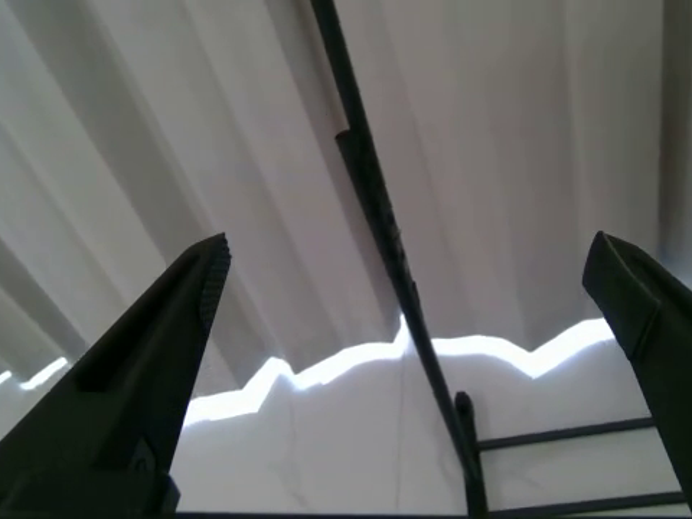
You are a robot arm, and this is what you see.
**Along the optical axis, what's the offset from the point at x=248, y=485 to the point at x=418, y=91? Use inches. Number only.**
-7.9

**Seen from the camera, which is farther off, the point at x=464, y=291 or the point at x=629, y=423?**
point at x=464, y=291

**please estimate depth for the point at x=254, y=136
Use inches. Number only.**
34.6

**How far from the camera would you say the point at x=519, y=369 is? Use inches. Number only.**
39.1

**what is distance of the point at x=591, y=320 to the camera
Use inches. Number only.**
40.2

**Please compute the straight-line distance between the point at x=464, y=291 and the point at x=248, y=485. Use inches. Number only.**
24.4

